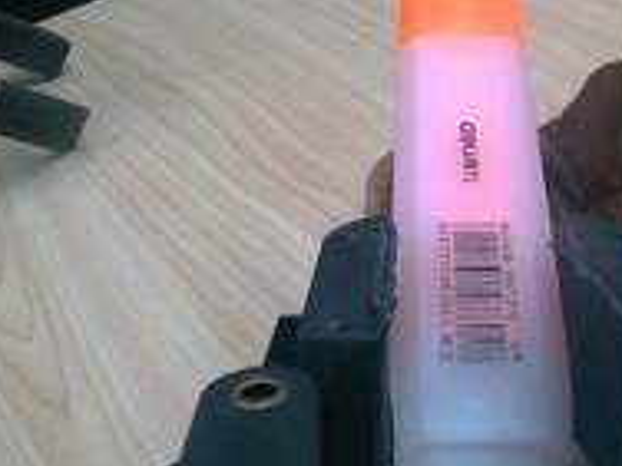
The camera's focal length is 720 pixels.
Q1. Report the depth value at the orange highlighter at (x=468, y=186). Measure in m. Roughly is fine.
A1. 0.12

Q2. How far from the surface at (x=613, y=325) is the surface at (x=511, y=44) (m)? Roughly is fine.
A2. 0.09

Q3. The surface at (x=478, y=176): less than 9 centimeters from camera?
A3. No.

